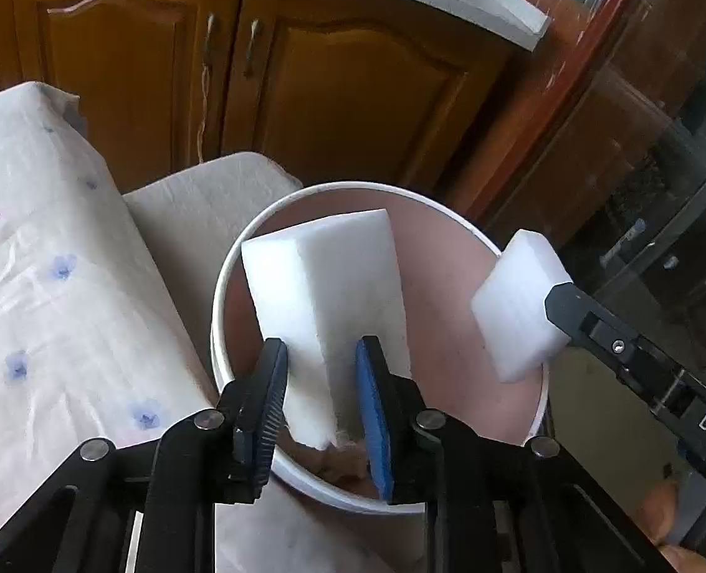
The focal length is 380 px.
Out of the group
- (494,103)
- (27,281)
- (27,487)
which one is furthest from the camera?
(494,103)

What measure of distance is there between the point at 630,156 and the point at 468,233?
1.829 feet

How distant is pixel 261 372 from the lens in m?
0.10

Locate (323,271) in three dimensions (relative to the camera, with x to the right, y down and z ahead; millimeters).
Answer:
(-9, -4, 109)

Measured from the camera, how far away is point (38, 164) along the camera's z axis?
188 millimetres

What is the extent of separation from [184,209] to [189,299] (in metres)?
0.14

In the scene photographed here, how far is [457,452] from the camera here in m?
0.07

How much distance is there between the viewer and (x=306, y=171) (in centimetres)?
74.7

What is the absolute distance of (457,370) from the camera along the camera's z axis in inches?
11.65

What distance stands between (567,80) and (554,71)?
46 mm

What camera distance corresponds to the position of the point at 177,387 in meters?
0.16

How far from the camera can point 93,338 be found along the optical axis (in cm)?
15.7

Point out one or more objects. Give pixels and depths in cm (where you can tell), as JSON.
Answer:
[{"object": "glass-fronted cabinet", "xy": [679, 91]}, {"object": "white foam block", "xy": [336, 291], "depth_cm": 11.3}]

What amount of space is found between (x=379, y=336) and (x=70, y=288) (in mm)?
162

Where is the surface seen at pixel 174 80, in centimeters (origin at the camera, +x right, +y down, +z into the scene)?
(-30.3, -35.3, 54.0)

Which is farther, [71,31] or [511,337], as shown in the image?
[71,31]

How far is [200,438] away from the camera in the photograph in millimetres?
71

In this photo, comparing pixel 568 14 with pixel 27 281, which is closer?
pixel 27 281
